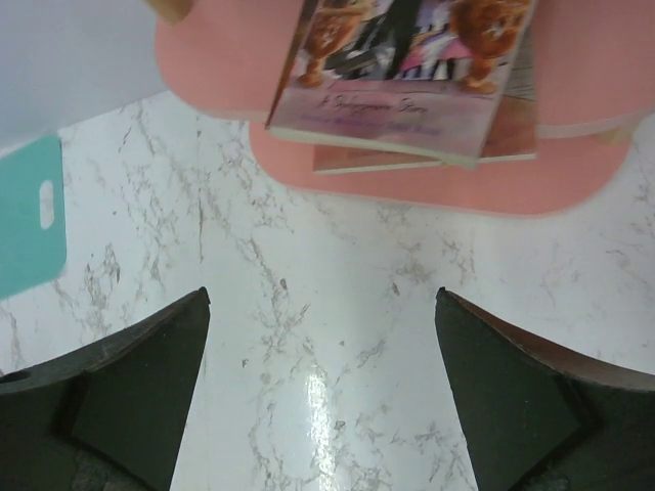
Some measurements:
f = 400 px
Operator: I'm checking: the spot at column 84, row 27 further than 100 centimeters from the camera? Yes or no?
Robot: no
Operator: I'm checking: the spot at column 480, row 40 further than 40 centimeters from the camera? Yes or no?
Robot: no
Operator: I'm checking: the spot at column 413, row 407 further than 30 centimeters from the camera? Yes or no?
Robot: yes
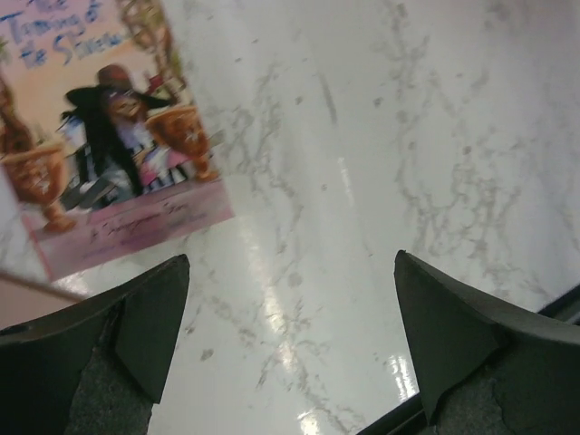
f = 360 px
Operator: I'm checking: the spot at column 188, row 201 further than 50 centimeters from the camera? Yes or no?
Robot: no
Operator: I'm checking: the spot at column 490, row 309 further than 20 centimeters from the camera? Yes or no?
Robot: no
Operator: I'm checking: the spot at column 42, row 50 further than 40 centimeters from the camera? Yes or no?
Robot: no
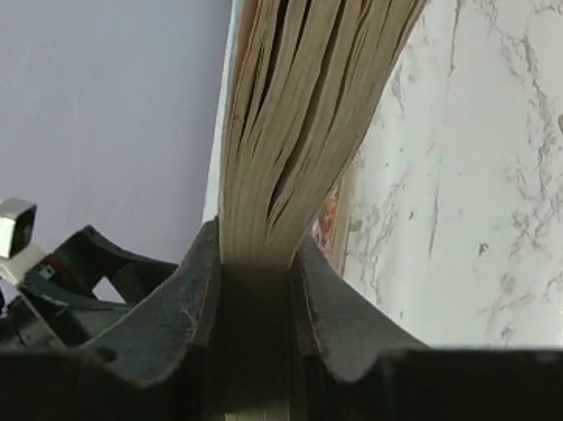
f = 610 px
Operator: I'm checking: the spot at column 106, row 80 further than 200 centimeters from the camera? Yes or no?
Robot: no
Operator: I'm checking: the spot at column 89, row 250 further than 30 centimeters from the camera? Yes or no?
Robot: yes
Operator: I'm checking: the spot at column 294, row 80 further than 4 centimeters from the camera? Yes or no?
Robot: yes
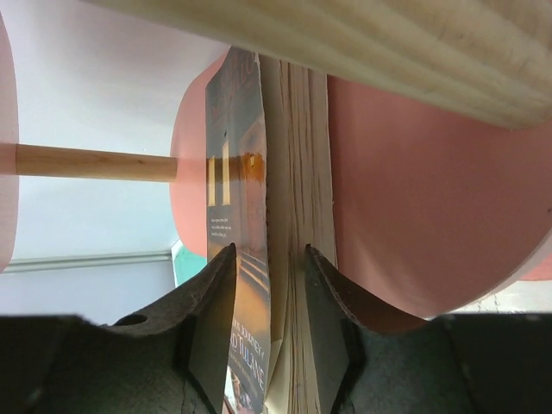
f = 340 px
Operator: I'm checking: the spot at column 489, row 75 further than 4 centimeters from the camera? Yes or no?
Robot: yes
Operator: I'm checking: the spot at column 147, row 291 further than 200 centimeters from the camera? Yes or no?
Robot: no
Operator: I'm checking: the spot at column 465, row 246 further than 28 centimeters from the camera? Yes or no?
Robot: no
